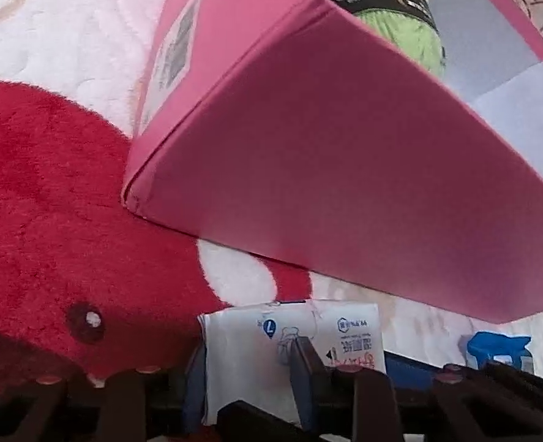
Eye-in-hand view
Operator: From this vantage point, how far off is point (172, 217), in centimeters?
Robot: 16.2 centimeters
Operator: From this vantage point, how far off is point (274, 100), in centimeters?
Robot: 10.6 centimeters
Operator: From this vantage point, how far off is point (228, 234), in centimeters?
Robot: 17.3 centimeters
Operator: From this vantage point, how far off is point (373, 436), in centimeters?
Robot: 7.3 centimeters
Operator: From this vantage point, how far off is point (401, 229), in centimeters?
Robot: 16.6 centimeters
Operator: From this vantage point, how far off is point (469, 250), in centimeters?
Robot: 18.1 centimeters
